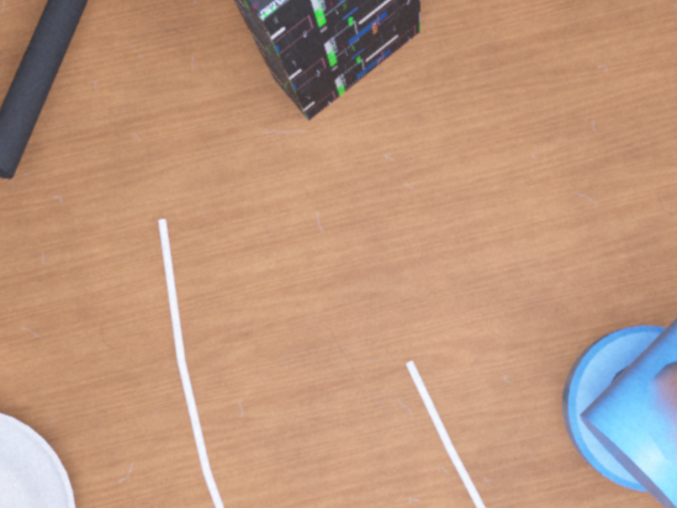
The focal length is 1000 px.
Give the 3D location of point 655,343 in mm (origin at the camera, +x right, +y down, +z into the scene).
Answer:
(163, 46, 506)

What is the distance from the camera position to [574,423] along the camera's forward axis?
1.927 feet

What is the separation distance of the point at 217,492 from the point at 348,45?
0.286 m

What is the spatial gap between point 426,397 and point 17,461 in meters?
0.257

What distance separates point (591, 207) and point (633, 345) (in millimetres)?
97

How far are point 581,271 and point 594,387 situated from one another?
0.080m

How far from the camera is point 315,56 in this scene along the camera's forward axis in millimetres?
558

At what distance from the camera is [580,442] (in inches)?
23.07

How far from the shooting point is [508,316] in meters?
0.631

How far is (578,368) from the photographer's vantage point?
1.942ft

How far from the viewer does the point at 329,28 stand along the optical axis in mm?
537

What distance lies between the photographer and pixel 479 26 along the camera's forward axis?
25.78 inches

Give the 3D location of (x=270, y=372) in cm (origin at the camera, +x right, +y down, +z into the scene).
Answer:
(-4.3, 7.5, 63.9)

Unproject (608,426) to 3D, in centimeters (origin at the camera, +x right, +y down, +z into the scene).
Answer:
(13.2, 8.4, 48.3)

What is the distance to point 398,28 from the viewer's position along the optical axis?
62.0 cm

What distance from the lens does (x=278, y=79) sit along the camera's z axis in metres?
0.633
